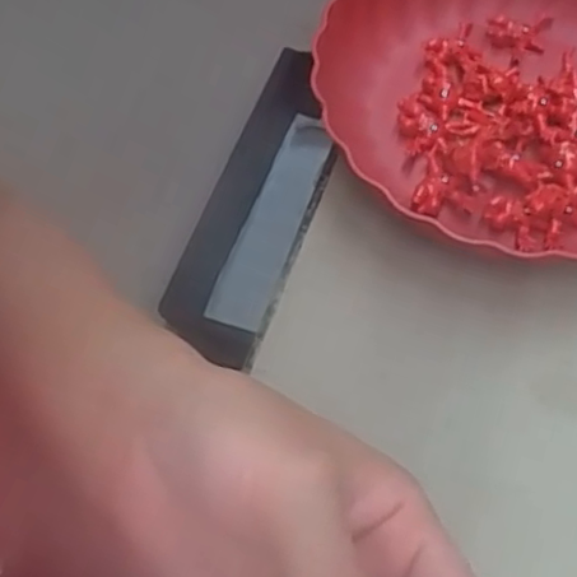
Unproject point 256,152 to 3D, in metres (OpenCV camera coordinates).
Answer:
(-0.057, -0.258, 1.457)

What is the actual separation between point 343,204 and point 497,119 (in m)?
0.11

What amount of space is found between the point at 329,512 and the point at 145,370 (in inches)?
3.11

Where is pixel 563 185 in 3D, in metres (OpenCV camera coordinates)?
(0.158, -0.059, 0.431)

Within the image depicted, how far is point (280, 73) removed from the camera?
4.322ft

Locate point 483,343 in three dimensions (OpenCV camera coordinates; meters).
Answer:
(0.107, 0.029, 0.422)

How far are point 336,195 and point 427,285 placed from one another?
76 millimetres

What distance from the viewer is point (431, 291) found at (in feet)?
1.43

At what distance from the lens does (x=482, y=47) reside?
501 mm

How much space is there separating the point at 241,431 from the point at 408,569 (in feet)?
0.20

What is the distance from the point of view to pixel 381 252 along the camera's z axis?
44.8 centimetres

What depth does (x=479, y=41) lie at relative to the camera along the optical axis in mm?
508

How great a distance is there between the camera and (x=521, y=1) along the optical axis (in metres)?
0.50

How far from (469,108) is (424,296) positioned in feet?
0.41

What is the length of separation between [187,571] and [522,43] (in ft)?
1.30

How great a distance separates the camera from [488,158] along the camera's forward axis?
435mm

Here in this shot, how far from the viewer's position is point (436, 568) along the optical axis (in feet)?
0.71

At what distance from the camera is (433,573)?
217mm
